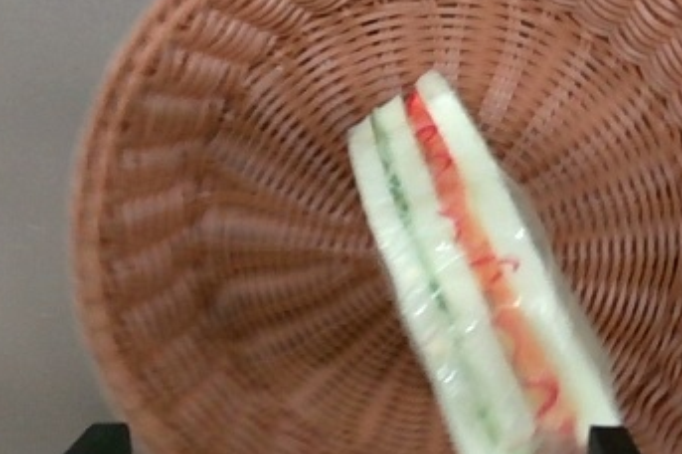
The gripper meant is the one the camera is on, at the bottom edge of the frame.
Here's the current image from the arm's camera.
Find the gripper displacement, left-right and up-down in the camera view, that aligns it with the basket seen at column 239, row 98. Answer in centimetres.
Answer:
left by 6.5 centimetres; up by 6.3 centimetres
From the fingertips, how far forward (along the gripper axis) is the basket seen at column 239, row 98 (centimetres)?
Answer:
17.9 centimetres
